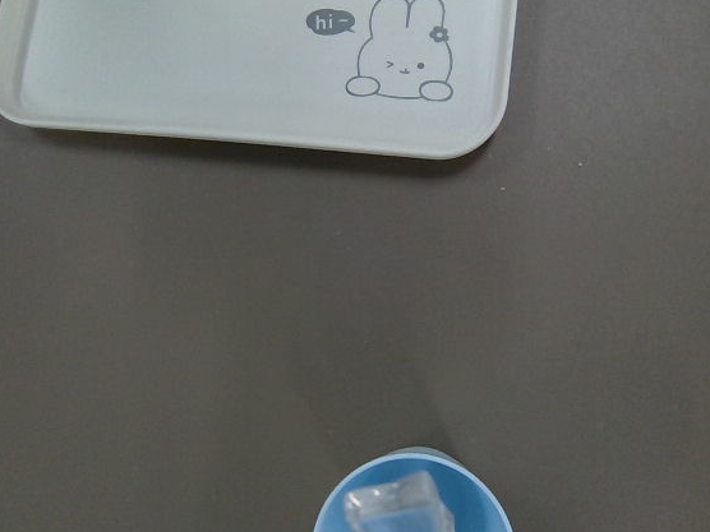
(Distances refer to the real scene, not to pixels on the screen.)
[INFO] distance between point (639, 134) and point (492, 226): 3.6 inches
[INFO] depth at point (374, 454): 12.0 inches
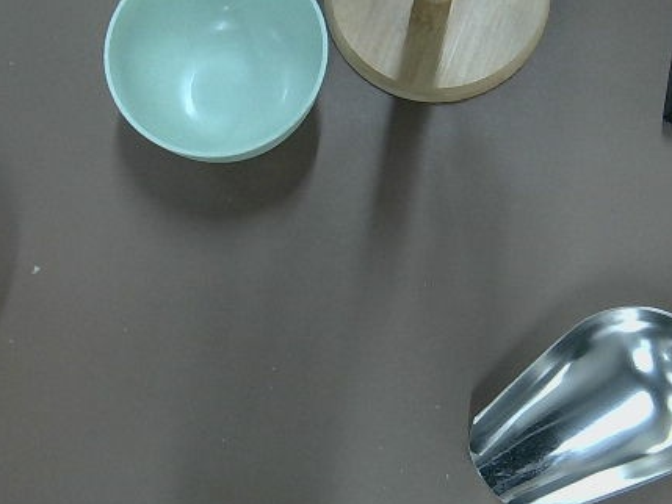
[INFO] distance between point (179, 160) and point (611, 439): 12.7 inches
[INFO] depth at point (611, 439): 16.2 inches
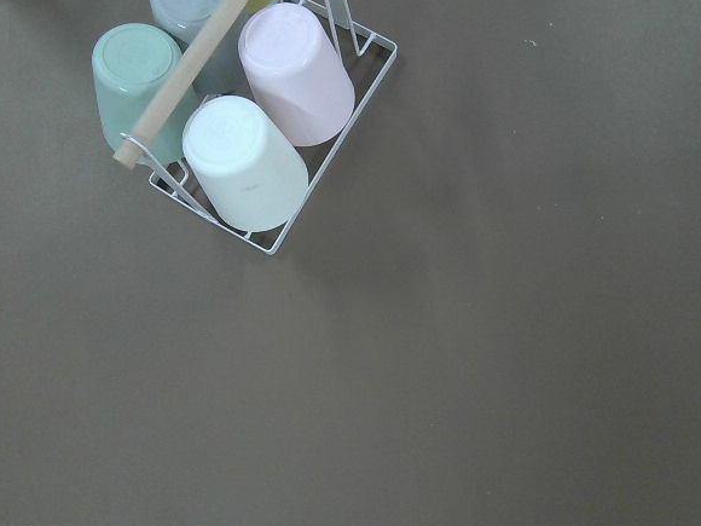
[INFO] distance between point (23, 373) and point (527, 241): 18.0 inches
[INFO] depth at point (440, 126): 20.5 inches
